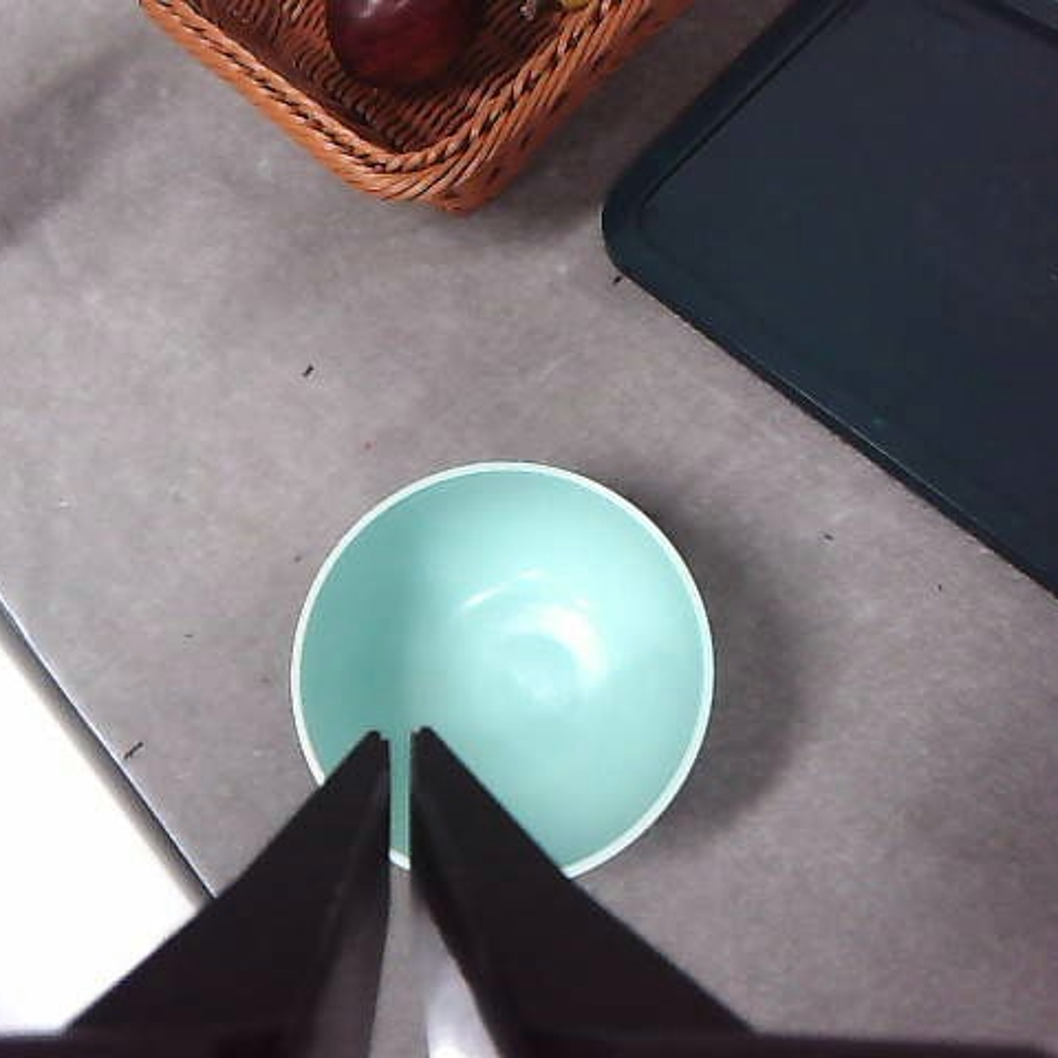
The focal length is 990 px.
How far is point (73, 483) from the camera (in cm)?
40.8
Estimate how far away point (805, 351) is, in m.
0.33
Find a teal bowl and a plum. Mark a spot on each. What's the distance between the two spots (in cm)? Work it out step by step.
Teal bowl: at (501, 660), depth: about 33.5 cm
Plum: at (400, 34), depth: about 36.7 cm
Gap in the image plane: about 22.9 cm
Depth gap = 36.7 - 33.5 = 3.2 cm
Straight-line distance = sqrt(gap in the image plane^2 + depth gap^2) = sqrt(22.9^2 + 3.2^2) = 23.1 cm
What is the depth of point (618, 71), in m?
0.39
